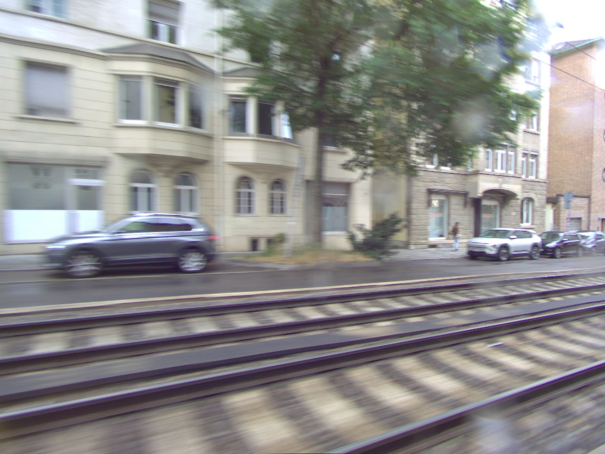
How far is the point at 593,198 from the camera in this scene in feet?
104

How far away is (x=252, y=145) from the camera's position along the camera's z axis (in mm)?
16059

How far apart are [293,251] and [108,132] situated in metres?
7.95

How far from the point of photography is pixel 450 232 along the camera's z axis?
69.1ft

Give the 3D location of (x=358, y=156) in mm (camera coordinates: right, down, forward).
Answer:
(2391, -2884, 15757)

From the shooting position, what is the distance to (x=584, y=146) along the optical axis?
31.3 meters

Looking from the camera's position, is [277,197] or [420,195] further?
[420,195]

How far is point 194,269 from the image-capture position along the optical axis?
11029 millimetres

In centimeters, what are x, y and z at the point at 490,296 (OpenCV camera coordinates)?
(397, 141, 769)

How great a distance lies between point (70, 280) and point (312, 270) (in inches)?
270

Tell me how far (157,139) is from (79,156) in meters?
2.67

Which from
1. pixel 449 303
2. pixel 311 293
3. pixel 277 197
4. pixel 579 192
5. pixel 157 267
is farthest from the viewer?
pixel 579 192

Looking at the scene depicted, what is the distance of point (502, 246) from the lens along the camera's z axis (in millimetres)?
17819

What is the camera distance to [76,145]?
1339 centimetres

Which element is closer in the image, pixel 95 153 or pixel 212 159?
pixel 95 153

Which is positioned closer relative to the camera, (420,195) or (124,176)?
(124,176)

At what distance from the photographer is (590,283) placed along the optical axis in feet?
31.9

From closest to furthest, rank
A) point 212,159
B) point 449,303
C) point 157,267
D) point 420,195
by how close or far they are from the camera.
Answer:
point 449,303 → point 157,267 → point 212,159 → point 420,195

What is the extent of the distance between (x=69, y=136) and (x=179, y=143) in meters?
3.59

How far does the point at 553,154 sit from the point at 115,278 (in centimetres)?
3757

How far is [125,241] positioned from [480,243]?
15.6 meters

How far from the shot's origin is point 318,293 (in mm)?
8090

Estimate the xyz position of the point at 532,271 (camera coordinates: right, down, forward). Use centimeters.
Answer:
(774, 144, 1226)
